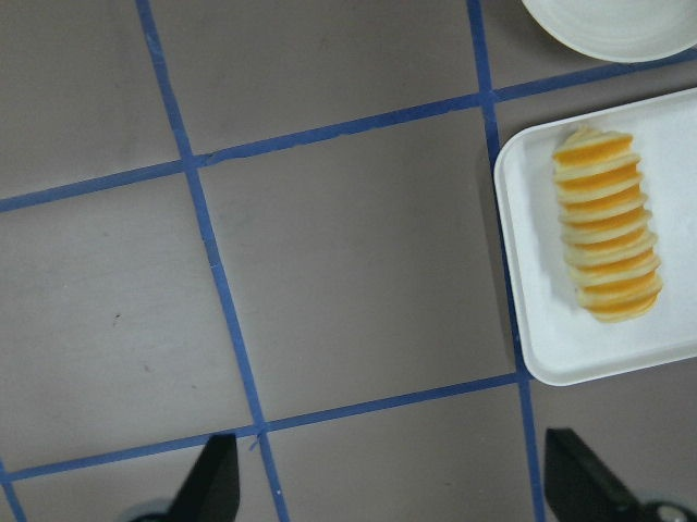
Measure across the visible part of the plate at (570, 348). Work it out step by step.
Physical size ~ 22.3 cm
Opposite edges: (591, 113), (633, 369)
Size in pixels = sqrt((633 - 591)**2 + (369 - 113)**2) = 259 px
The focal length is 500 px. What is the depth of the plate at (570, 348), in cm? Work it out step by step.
Distance = focal length * physical size / size in pixels = 500 * 22.3 / 259 = 43.1 cm
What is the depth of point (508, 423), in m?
0.457
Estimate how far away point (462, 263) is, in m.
0.420
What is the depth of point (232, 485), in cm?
13.8
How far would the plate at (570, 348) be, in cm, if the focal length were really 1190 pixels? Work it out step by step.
Distance = focal length * physical size / size in pixels = 1190 * 22.3 / 259 = 102.5 cm
